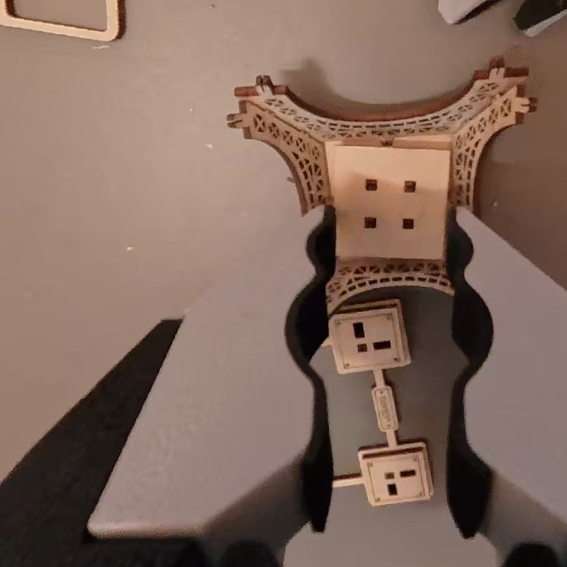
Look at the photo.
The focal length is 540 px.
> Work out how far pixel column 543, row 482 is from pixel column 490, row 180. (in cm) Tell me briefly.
The 3D distance between pixel column 543, row 482 and pixel column 490, row 180 comes to 11.0 centimeters.
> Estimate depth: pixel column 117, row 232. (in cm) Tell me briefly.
Pixel column 117, row 232 is at a depth of 18.1 centimeters.
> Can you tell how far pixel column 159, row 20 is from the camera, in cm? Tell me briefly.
The estimated depth of pixel column 159, row 20 from the camera is 15.4 centimeters.
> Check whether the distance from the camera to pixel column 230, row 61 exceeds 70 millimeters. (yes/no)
Yes
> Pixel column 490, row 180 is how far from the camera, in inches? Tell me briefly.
Pixel column 490, row 180 lies at roughly 6.0 inches from the camera.
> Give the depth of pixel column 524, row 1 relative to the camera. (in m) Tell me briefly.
From the lens, pixel column 524, row 1 is about 0.132 meters away.
